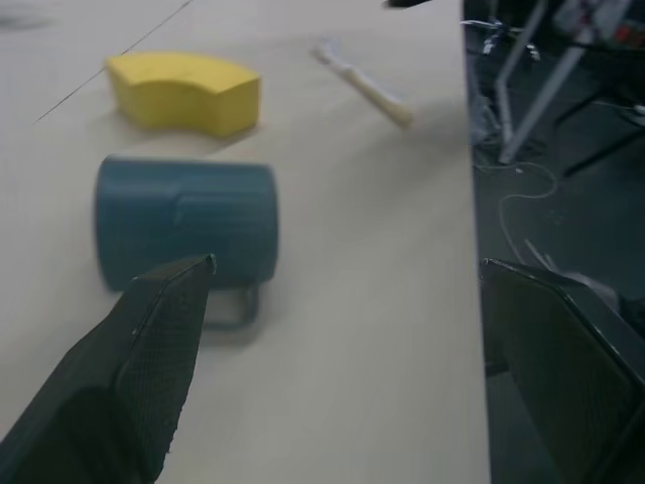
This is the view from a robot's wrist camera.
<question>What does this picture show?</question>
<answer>A dark teal mug, a curved yellow block and a thin pale stick-like object lie on a light tabletop, with two dark gripper fingers in the foreground and a cluttered floor to the right.</answer>
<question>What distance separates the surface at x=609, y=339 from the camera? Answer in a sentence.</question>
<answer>I'd say 6.2 centimeters.</answer>
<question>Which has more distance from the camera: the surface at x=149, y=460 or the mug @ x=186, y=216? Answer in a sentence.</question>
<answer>The mug @ x=186, y=216 is deeper.</answer>
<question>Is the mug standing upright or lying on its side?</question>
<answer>Lying on its side.</answer>
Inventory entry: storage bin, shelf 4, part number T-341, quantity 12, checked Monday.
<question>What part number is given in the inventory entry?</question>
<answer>T-341</answer>
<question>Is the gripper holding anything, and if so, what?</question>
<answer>No, it's holding nothing.</answer>
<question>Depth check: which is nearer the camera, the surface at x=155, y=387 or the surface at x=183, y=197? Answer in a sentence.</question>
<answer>That's the surface at x=155, y=387.</answer>
